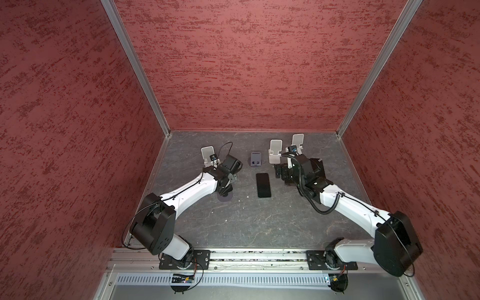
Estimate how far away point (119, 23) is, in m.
0.76
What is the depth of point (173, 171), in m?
1.04
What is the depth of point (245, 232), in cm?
83.0
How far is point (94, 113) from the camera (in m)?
0.67
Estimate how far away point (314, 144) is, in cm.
117.5
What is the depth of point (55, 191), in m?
0.54
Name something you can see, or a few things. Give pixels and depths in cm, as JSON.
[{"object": "black phone", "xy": [265, 191], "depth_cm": 95.1}, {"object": "white slotted cable duct", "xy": [243, 282], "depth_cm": 71.7}, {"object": "aluminium base rail", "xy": [122, 261], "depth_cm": 77.3}]
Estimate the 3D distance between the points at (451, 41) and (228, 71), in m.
0.84
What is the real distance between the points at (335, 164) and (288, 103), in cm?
45.4
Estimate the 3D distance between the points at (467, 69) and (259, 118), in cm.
86.0
